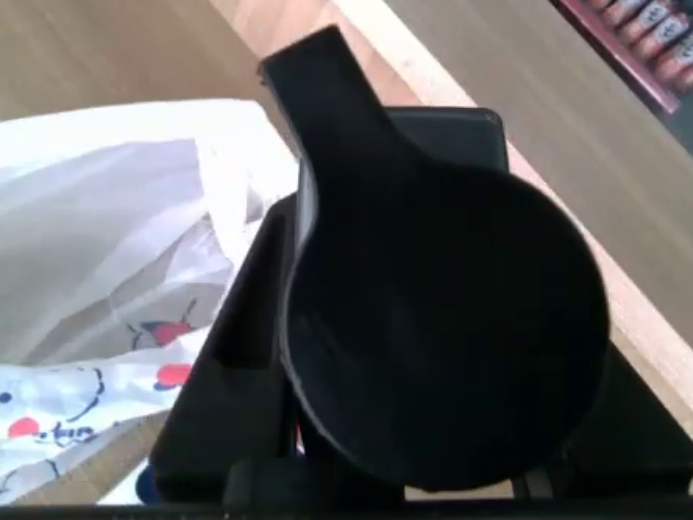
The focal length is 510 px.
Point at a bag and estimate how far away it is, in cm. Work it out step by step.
Location: (50, 231)
Edge pixels: (37, 117), (88, 455)
Span in pixels = sqrt((88 - 37)^2 + (455 - 117)^2) = 342 px
Actual span: about 22.9 cm
Distance from the camera = focal length * actual span / span in pixels = 510 * 22.9 / 342 = 34.1 cm
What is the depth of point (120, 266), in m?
0.41
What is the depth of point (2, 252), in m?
0.35
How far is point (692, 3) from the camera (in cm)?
176.9
